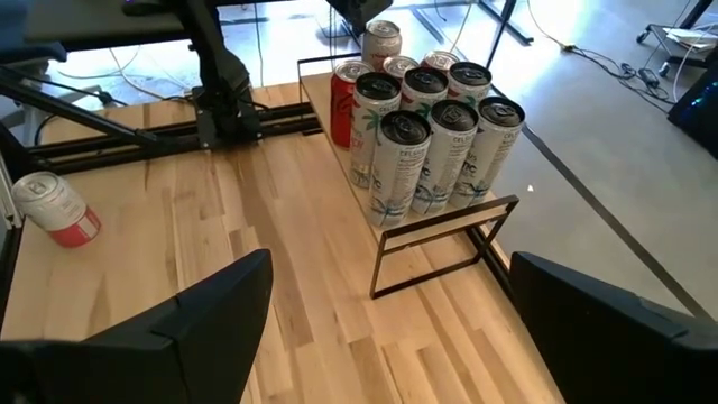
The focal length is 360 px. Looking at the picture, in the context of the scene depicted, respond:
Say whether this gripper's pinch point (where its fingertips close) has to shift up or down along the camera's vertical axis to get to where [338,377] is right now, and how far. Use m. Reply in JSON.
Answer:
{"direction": "down", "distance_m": 0.225}

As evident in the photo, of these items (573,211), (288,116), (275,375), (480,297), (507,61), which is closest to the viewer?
(275,375)

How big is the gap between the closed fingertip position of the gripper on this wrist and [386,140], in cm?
28.2

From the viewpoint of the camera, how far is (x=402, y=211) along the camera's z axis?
1.519ft

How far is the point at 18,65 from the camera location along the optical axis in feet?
4.734

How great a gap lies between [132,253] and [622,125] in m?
2.820

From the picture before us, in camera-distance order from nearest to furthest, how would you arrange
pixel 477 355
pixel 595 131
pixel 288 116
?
1. pixel 477 355
2. pixel 288 116
3. pixel 595 131

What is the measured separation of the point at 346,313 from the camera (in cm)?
56.1

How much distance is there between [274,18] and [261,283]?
10.666ft

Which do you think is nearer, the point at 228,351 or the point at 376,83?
the point at 228,351

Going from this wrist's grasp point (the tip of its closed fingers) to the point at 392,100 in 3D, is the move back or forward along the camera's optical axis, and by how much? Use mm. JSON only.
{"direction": "forward", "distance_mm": 310}

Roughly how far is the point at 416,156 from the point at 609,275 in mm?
1698

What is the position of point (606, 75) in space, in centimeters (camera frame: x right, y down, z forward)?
(184.4, -97.2, 276.9)

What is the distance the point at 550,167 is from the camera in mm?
2069

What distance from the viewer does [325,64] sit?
72.5cm

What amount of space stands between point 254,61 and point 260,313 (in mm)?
2700

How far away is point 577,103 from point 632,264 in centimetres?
127.9

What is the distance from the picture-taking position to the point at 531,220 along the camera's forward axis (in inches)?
71.36

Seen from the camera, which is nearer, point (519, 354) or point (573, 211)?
point (519, 354)

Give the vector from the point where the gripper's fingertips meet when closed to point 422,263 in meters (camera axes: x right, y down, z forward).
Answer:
(0.086, 0.087, 0.520)

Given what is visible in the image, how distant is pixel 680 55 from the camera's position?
9.125ft

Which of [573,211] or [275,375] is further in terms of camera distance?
[573,211]

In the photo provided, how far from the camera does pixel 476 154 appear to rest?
0.440m

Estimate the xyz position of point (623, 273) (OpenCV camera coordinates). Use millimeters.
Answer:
(1189, 330, 1668)

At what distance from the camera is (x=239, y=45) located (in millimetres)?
2600

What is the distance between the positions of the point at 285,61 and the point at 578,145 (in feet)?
6.547

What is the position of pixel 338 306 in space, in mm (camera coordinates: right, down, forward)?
(-44, 164, 568)
